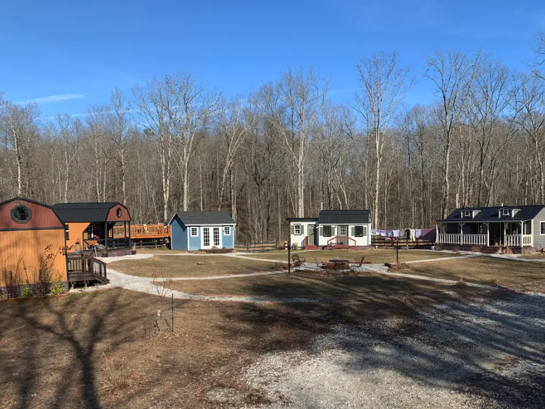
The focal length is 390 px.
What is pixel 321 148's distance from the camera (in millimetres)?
47906

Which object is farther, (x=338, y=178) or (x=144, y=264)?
(x=338, y=178)

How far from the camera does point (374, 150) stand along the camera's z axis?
4812 centimetres

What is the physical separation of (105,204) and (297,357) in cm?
2299

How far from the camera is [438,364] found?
7.30 meters

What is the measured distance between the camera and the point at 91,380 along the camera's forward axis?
6.61m

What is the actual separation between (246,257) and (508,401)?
73.4 feet

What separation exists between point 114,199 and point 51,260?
122 feet

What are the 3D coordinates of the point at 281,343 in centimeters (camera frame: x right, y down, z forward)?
(21, 309, 859)

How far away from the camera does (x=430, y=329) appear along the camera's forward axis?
966 centimetres

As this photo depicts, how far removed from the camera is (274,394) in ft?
20.0

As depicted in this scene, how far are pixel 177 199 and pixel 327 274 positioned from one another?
36.7 metres

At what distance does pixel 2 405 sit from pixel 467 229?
1272 inches

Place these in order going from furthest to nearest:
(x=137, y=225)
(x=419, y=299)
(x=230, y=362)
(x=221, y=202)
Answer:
(x=221, y=202) > (x=137, y=225) > (x=419, y=299) > (x=230, y=362)

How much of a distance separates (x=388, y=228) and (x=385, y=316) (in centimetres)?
4479

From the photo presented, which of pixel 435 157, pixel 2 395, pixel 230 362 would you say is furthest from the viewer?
pixel 435 157

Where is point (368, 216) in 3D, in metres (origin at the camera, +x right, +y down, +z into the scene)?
(8.25, 1.01, 33.28)

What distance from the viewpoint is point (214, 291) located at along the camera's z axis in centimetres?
1430

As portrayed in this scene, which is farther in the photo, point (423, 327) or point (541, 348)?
point (423, 327)

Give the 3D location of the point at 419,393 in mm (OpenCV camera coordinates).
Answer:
(2320, 2971, 6082)

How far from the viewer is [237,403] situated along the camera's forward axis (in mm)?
5785

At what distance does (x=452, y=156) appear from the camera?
5041 cm

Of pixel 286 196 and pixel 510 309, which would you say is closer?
pixel 510 309
